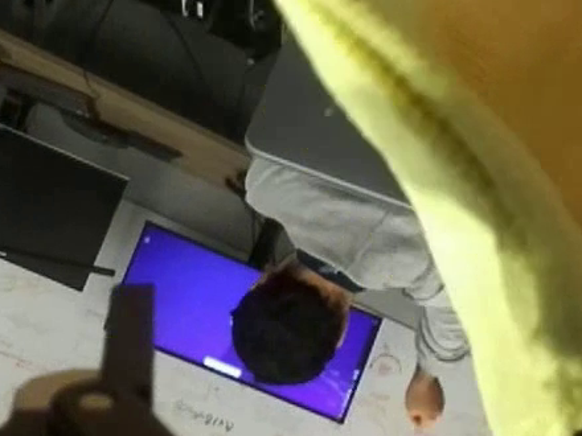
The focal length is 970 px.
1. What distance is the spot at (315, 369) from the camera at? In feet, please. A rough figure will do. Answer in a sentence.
The spot at (315, 369) has a depth from the camera of 6 ft.
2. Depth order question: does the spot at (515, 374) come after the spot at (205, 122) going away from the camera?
no
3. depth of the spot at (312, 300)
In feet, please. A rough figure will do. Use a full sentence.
The distance from the camera to the spot at (312, 300) comes out to 6 ft.
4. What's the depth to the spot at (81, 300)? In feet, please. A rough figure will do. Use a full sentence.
The distance from the camera to the spot at (81, 300) comes out to 10 ft.
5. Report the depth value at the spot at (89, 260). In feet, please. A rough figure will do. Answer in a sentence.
As far as I can tell, the spot at (89, 260) is 10 ft from the camera.
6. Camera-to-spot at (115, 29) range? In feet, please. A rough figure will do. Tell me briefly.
The spot at (115, 29) sits 11 ft from the camera.
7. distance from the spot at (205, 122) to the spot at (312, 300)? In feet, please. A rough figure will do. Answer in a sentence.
A straight line from the spot at (205, 122) to the spot at (312, 300) would be 5 ft long.
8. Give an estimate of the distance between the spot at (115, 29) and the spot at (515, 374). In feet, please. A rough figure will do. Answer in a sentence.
The spot at (115, 29) and the spot at (515, 374) sit about 11 ft from each other.
